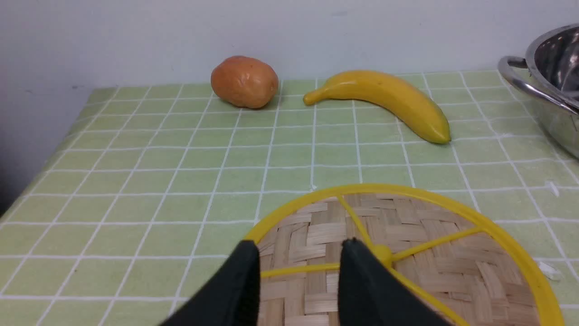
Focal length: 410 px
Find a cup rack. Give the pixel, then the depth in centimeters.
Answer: I can't see the cup rack here.
Where in the image do you see the lid, and how far from the camera (in centimeters)?
Answer: <407, 253>, 27.1 centimetres
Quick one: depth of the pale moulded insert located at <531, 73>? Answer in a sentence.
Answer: I can't find the pale moulded insert in this picture.
